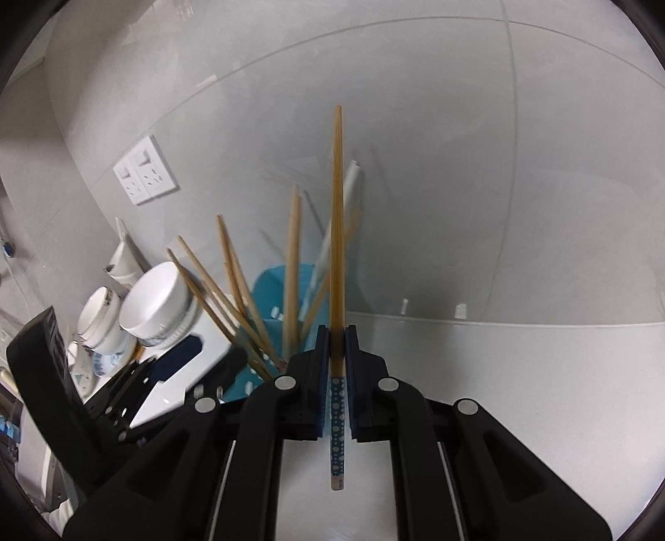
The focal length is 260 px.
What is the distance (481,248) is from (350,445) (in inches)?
10.08

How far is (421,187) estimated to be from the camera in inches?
7.93

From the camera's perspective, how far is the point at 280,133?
0.20m

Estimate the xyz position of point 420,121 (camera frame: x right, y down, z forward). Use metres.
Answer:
(0.060, -0.111, 0.160)

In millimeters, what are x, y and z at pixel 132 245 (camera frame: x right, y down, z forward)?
(-517, -63, 483)

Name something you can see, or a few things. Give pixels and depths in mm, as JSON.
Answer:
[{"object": "wooden chopstick", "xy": [338, 217], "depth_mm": 136}, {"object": "holder", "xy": [266, 291], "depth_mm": 288}]

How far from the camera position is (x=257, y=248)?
334 millimetres

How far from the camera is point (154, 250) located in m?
0.46

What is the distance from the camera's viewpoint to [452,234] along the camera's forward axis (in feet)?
0.74

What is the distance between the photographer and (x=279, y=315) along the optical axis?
30.8 centimetres

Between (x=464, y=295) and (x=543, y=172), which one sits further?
(x=464, y=295)

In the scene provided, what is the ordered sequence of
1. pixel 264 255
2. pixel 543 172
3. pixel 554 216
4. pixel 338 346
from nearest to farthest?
pixel 338 346
pixel 543 172
pixel 554 216
pixel 264 255

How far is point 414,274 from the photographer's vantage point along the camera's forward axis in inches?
10.99

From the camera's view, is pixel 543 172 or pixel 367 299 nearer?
pixel 543 172

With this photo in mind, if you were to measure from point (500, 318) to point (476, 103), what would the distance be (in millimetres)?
264

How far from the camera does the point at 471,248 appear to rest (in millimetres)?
228

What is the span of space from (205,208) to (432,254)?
289 mm

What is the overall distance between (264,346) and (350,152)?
198 mm
